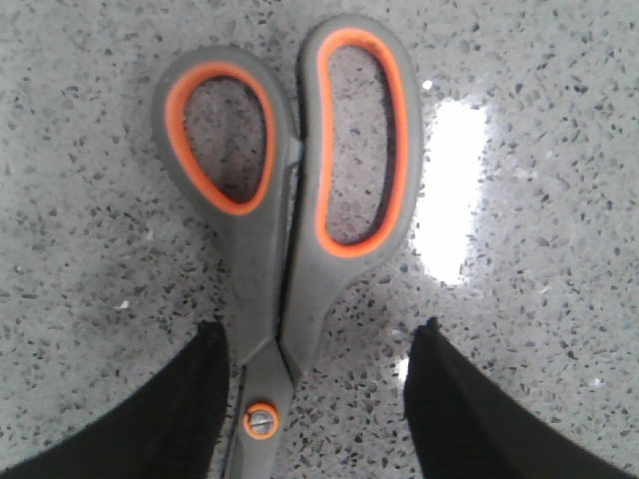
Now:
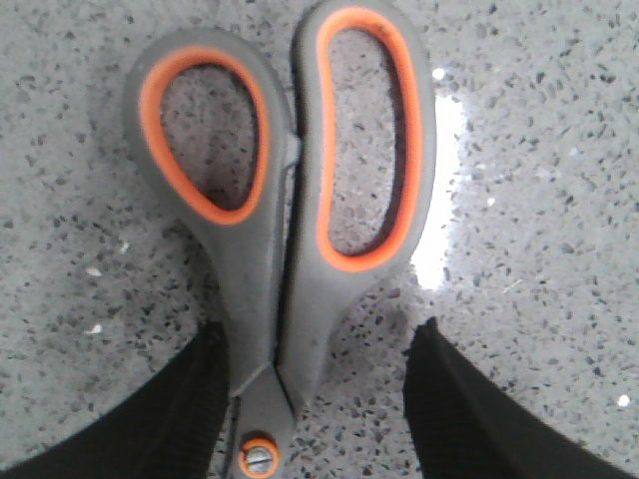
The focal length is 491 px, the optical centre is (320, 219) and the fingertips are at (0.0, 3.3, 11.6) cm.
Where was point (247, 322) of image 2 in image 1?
[253, 300]
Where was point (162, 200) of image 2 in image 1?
[183, 193]
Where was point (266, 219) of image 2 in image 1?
[271, 210]
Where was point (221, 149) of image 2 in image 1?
[234, 150]
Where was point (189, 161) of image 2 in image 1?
[207, 160]
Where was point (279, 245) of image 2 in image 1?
[282, 235]
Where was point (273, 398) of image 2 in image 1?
[274, 368]
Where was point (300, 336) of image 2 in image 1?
[299, 313]
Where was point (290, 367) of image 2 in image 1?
[289, 341]
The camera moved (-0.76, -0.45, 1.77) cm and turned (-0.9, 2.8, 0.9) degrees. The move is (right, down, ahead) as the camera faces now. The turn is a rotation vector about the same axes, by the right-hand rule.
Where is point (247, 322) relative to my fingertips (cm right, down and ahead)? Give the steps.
Same point in image 1: (253, 300)
Lens distortion: small
Corrected for the turn = (253, 300) rotated by (0.9, -2.8, -0.9) degrees = (230, 294)
Parallax in y = 294 - 322 = -28 px
Pixels from centre = 294 - 219 = 75 px
Depth = (focal length · move down - pixels from centre · move ahead) / parallax = (491 · (-0.45) - 75 · 1.77) / (-28) = (-220.95 - 132.75) / (-28) = -353.7 / (-28) = 12.6 cm
Right of the camera = (x - centre x) · depth / focal length = (247 - 320) · 12.6 / 491 = -1.9 cm
Down from the camera = (y - centre y) · depth / focal length = (322 - 219) · 12.6 / 491 = 2.6 cm
Offset = (right, down, depth) - fingertips = (-1.9, 2.6, 12.6) - (0.0, 3.3, 11.6) = (-1.9, -0.7, 1.0) cm
Would the fingertips close on that exact spot? maybe
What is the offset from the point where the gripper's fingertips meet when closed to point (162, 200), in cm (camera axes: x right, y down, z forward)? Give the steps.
Same point in image 1: (183, 193)
Lens distortion: small, but the parallax is too slight for a reliable depth
Estimated depth ≈ 12.7 cm
Right of the camera = (x - centre x) · depth / focal length = (162 - 320) · 12.7 / 491 = -4.1 cm
Down from the camera = (y - centre y) · depth / focal length = (200 - 219) · 12.7 / 491 = -0.5 cm
Offset = (right, down, depth) - fingertips = (-4.1, -0.5, 12.7) - (0.0, 3.3, 11.6) = (-4.1, -3.8, 1.1) cm
Would the fingertips close on that exact spot? no
